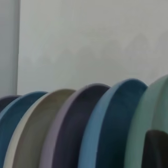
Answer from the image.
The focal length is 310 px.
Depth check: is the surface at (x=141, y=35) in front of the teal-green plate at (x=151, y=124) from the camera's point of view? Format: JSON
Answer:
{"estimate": false}
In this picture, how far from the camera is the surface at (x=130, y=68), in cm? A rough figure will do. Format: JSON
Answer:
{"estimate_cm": 45}
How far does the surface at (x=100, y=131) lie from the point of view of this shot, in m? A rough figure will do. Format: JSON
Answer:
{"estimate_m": 0.25}
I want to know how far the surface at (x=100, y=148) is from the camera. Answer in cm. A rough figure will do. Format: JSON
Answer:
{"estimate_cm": 24}
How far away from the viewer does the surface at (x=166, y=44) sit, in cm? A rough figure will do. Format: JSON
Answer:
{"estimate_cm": 43}
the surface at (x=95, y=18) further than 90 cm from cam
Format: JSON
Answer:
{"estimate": false}
